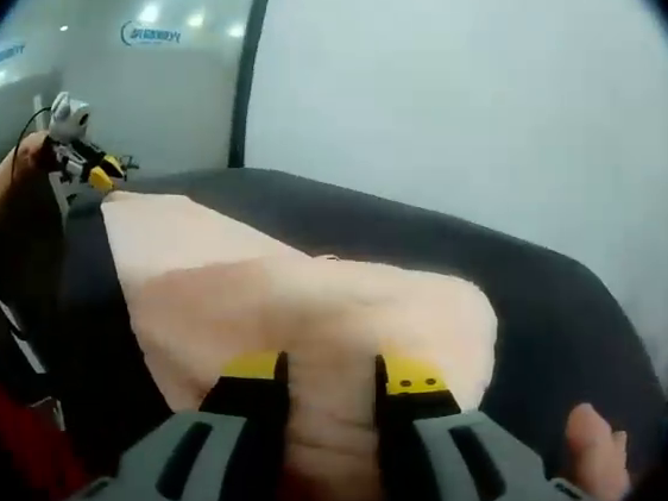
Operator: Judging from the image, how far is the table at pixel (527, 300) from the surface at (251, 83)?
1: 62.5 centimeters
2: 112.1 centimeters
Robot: 2
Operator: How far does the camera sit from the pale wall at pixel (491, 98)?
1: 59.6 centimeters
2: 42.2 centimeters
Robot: 2
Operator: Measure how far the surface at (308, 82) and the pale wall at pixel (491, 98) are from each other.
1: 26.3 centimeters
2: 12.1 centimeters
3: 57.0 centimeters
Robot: 3
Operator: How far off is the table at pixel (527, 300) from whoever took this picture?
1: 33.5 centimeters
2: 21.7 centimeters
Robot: 2
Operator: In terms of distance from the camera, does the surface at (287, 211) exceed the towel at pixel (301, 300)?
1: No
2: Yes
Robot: 2
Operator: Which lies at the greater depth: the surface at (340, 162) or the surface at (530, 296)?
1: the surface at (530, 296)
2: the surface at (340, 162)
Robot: 2
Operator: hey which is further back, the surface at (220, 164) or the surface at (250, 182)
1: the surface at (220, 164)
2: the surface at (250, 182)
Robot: 1
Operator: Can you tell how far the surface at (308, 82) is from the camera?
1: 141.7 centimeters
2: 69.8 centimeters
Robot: 2
